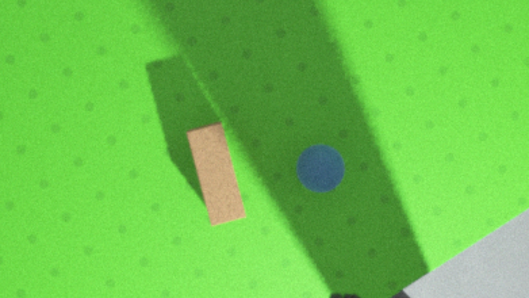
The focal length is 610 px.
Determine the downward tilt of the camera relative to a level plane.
84°

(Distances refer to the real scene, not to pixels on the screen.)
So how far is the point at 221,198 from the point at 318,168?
88 millimeters

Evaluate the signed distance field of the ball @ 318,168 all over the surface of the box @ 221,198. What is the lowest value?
54 millimeters

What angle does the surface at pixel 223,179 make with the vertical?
90°

